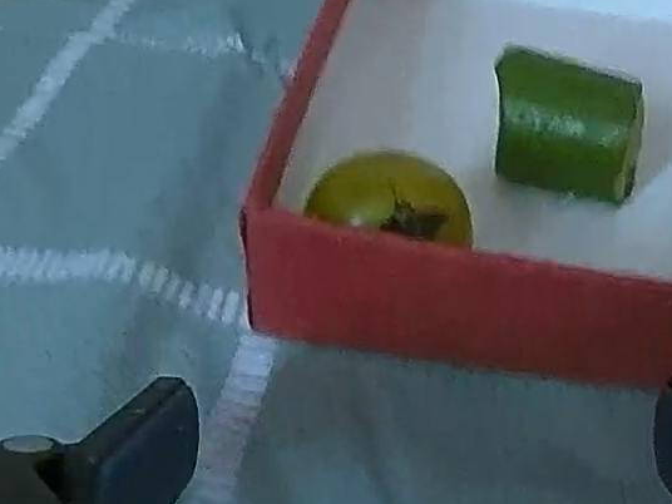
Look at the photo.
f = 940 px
Does a rightward nudge carry the green cucumber chunk away from the centre or toward the centre of the image? Answer: away from the centre
After a left-right flip of the image, is the green cucumber chunk to the left or right of the green tomato located at (389, 194)? Answer: left
